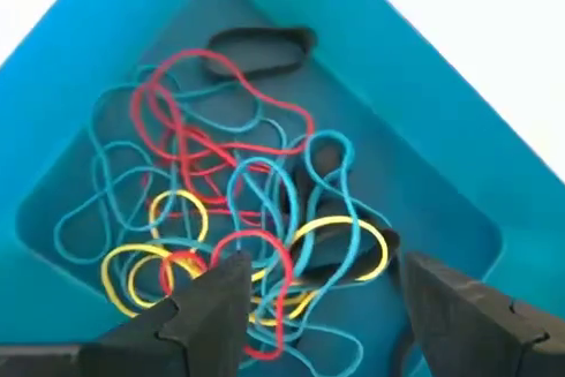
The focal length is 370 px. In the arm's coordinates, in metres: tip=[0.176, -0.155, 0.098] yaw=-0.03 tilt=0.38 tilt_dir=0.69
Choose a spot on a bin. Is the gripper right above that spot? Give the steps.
Bin: at (545, 238)
Going straight down, the gripper lands at: (276, 229)
Error right in the image: about 0.149 m
Error up in the image: about -0.011 m
Image right, in the arm's axes = (cos(yaw), sin(yaw)) = (cos(-0.03), sin(-0.03)) = (1.000, -0.030)
Image up, in the arm's axes = (-sin(yaw), cos(yaw)) = (0.030, 1.000)
Move = error right * image right + error up * image up = 0.149 * (1.000, -0.030) + (-0.011) * (0.030, 1.000) = (0.149, -0.015) m
Target = tip + move = (0.176, -0.155) + (0.149, -0.015) = (0.325, -0.170) m
Distance to move = sqrt(0.149^2 + (-0.015)^2) = 0.150 m
Lined up (within 0.02 m)? 0.150 >= 0.02, so no
